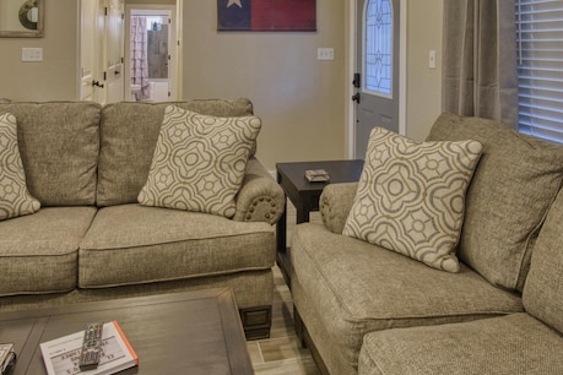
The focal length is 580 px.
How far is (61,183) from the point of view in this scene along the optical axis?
2825 millimetres

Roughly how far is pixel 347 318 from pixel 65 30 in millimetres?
4223

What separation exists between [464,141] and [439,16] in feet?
5.71

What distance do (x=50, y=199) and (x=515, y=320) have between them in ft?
7.06

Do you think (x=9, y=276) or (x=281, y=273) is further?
(x=281, y=273)

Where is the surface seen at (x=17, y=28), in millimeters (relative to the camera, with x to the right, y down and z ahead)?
(-2190, -1322, 4862)

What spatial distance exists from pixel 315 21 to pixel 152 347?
430 cm

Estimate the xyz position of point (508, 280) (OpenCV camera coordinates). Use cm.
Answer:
(72, 29, 183)

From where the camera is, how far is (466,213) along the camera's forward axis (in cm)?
208

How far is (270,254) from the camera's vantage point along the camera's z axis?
8.16 feet

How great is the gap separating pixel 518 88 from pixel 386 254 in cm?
118

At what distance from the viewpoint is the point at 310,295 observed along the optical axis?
2044 mm

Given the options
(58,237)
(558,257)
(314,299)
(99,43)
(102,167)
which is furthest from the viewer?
(99,43)

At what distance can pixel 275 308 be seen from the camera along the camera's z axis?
2.89m

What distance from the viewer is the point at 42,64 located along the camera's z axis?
4942 mm

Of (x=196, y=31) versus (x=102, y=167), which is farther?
(x=196, y=31)

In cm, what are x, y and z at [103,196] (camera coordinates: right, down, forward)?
(-88, 4, 289)

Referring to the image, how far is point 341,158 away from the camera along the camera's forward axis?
215 inches

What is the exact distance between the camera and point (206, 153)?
2.71 m

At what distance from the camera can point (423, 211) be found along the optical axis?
6.80ft

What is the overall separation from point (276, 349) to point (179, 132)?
111cm

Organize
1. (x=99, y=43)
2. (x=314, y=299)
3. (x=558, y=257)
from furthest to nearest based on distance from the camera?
1. (x=99, y=43)
2. (x=314, y=299)
3. (x=558, y=257)

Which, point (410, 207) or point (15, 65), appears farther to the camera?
point (15, 65)
